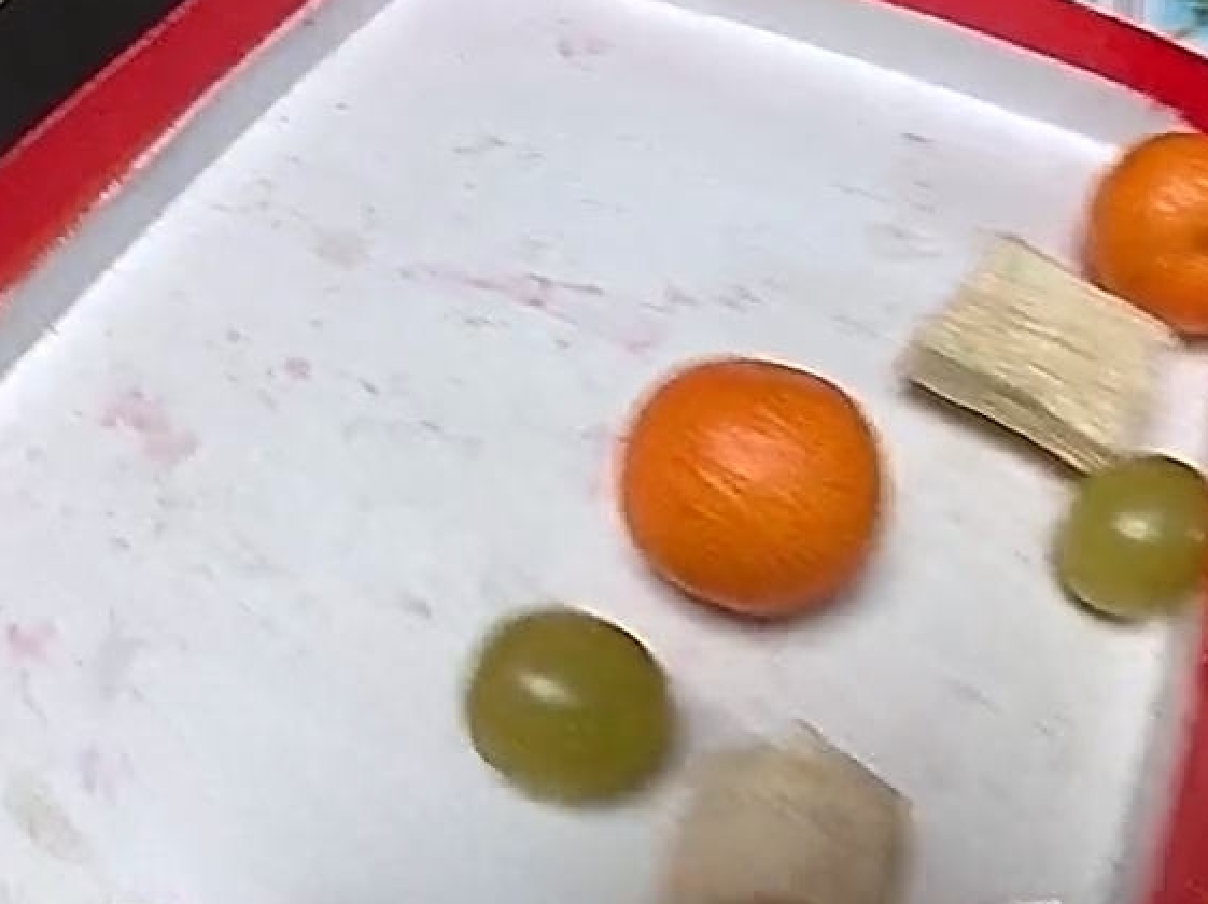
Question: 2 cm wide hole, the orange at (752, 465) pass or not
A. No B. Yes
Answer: A

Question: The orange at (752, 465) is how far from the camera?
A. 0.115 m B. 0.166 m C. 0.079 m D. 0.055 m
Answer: B

